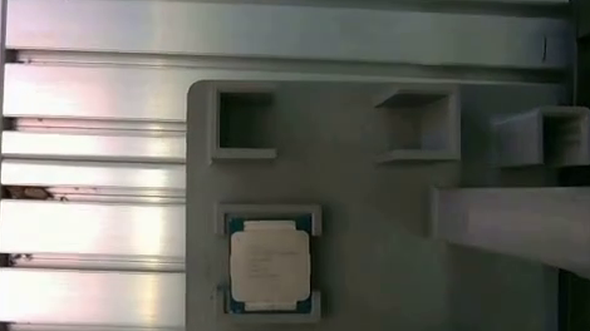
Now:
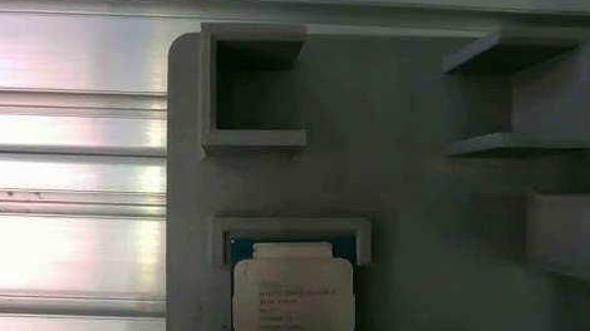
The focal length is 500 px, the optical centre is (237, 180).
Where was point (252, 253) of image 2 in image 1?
[243, 228]
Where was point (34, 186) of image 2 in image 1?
[93, 183]
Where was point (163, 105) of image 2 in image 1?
[184, 129]
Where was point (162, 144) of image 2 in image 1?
[183, 155]
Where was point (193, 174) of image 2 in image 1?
[204, 176]
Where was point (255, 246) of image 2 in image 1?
[245, 223]
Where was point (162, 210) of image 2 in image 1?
[183, 199]
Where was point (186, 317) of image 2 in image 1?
[199, 272]
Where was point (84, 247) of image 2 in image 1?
[129, 225]
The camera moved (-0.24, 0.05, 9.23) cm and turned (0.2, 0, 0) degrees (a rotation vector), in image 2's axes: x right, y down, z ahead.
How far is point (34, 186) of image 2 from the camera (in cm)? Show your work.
Same point in image 1: (93, 183)
Lens distortion: small
Without the rotation = (93, 183) rotated by (-0.2, 0, 0) degrees = (93, 185)
Parallax in x = 93 - 34 = 59 px
Pixels from centre = 93 - 237 = -144 px
Depth = (focal length * move right - pixels from centre * move ahead) / parallax = (500 * (-0.24) - (-144) * 9.23) / 59 = (-120 - (-1329.12)) / 59 = 1209.12 / 59 = 20.5 cm
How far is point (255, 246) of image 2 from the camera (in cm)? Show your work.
Same point in image 1: (245, 223)
Lens distortion: small
Without the rotation = (245, 223) rotated by (-0.2, 0, 0) degrees = (245, 225)
Parallax in y = 225 - 246 = -21 px
Pixels from centre = 225 - 180 = 45 px
Depth = (focal length * move down - pixels from centre * move ahead) / parallax = (500 * 0.05 - 45 * 9.23) / (-21) = (25 - 415.35) / (-21) = -390.35 / (-21) = 18.6 cm
